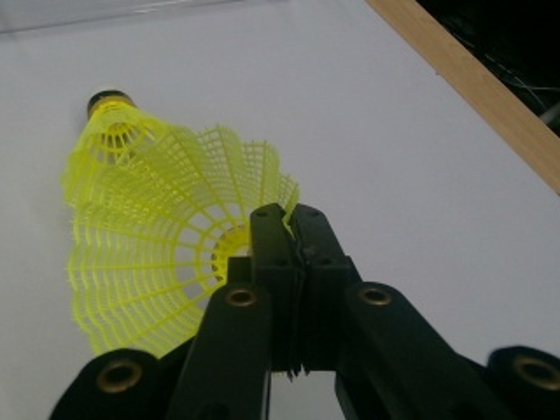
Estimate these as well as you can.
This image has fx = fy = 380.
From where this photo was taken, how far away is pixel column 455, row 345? Its depth is about 9 inches.
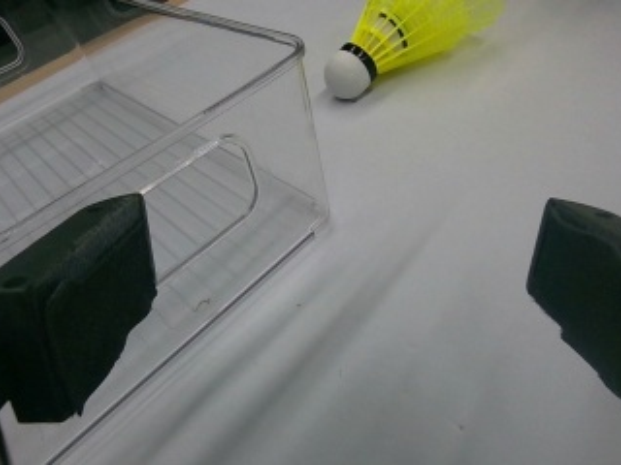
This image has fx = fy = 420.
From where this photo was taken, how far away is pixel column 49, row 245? Its depth is about 3 inches.
